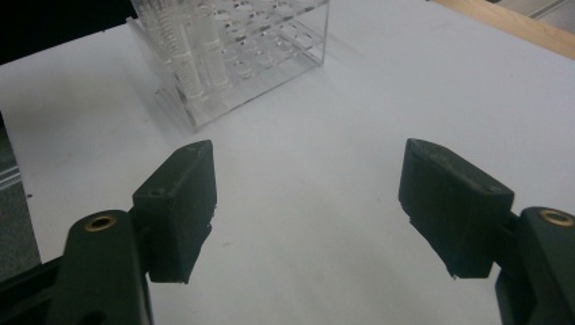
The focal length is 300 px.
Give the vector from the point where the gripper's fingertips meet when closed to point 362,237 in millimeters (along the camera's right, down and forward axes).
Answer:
(42, 45, 87)

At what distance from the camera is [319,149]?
24.6 cm

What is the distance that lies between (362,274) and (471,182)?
130 mm

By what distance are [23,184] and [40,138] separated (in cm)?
4.9

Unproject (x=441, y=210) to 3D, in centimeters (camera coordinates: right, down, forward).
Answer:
(4.3, 1.3, 8.2)

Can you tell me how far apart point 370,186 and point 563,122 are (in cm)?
18.9

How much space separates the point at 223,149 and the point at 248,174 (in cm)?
3.4

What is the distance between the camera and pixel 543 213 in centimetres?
6.7

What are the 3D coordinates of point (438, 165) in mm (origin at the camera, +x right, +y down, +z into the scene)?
(42, 1, 82)

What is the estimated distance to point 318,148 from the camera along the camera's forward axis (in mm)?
246

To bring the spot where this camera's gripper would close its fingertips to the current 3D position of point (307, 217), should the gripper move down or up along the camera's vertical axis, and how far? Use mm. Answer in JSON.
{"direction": "down", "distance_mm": 32}

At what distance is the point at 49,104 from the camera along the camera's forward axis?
286 mm

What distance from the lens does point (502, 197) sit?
0.07m

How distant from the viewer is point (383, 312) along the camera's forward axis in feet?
0.56

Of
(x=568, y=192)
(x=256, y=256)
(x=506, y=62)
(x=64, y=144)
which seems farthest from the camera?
(x=506, y=62)

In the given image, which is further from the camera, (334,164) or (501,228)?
(334,164)

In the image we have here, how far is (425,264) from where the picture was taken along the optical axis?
188 millimetres

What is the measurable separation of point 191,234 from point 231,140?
0.18 metres

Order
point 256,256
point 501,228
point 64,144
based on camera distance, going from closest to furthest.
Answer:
1. point 501,228
2. point 256,256
3. point 64,144

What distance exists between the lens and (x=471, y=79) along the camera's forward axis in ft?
0.97

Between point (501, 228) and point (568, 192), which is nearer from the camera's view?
point (501, 228)

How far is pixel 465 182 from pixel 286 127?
196 mm

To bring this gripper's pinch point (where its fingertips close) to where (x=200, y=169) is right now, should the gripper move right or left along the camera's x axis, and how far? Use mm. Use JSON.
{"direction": "left", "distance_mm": 35}

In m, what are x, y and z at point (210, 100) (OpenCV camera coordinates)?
(-0.065, -0.053, 0.252)

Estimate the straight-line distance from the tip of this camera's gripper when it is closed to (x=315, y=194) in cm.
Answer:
11.0

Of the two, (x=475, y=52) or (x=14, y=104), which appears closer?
(x=14, y=104)

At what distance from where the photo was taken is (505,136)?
24.9cm
